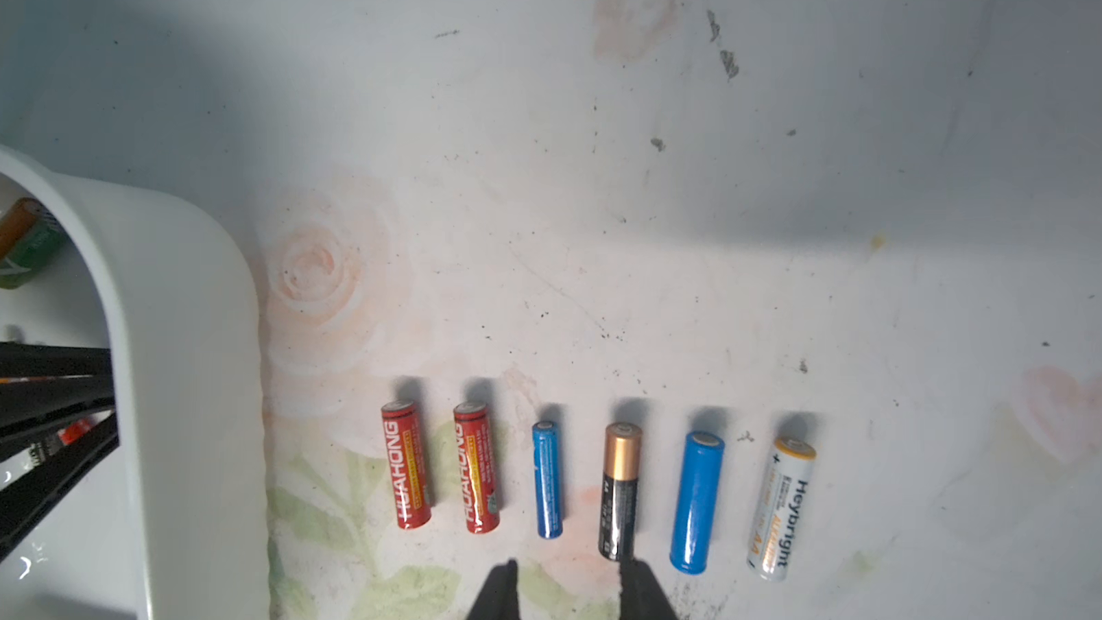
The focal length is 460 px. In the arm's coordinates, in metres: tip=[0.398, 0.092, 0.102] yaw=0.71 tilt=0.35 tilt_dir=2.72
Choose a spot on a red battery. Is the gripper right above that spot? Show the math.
Red battery: pixel (411, 496)
Going straight down, the gripper lands at: (589, 415)
Offset right in the picture: about -0.070 m
Offset up in the picture: about -0.032 m
Picture right, in the arm's axes = (cos(yaw), sin(yaw)) = (cos(0.71), sin(0.71)) = (0.758, 0.652)
Picture up, in the arm's axes = (-sin(yaw), cos(yaw)) = (-0.652, 0.758)
Move = offset right * picture right + offset up * picture up = -0.070 * (0.758, 0.652) + (-0.032) * (-0.652, 0.758) = (-0.032, -0.070) m
New position = tip + move = (0.398, 0.092) + (-0.032, -0.070) = (0.366, 0.022) m
Distance to move = sqrt((-0.032)^2 + (-0.070)^2) = 0.077 m
Lined up (within 0.02 m)? 0.077 >= 0.02, so no
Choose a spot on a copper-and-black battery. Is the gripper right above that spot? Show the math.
Copper-and-black battery: pixel (622, 433)
Going straight down, the gripper lands at: (589, 415)
Offset right in the picture: about 0.012 m
Offset up in the picture: about -0.003 m
Picture right, in the arm's axes = (cos(yaw), sin(yaw)) = (cos(0.71), sin(0.71)) = (0.758, 0.652)
Picture up, in the arm's axes = (-sin(yaw), cos(yaw)) = (-0.652, 0.758)
Move = offset right * picture right + offset up * picture up = 0.012 * (0.758, 0.652) + (-0.003) * (-0.652, 0.758) = (0.011, 0.006) m
New position = tip + move = (0.398, 0.092) + (0.011, 0.006) = (0.409, 0.098) m
Distance to move = sqrt(0.011^2 + 0.006^2) = 0.013 m
Lined up (within 0.02 m)? 0.013 < 0.02, so yes
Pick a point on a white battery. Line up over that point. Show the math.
White battery: pixel (791, 461)
Going straight down, the gripper lands at: (589, 415)
Offset right in the picture: about 0.071 m
Offset up in the picture: about -0.007 m
Picture right, in the arm's axes = (cos(yaw), sin(yaw)) = (cos(0.71), sin(0.71)) = (0.758, 0.652)
Picture up, in the arm's axes = (-sin(yaw), cos(yaw)) = (-0.652, 0.758)
Move = offset right * picture right + offset up * picture up = 0.071 * (0.758, 0.652) + (-0.007) * (-0.652, 0.758) = (0.058, 0.041) m
New position = tip + move = (0.398, 0.092) + (0.058, 0.041) = (0.456, 0.133) m
Distance to move = sqrt(0.058^2 + 0.041^2) = 0.071 m
Lined up before the move (within 0.02 m)? 0.071 >= 0.02, so no
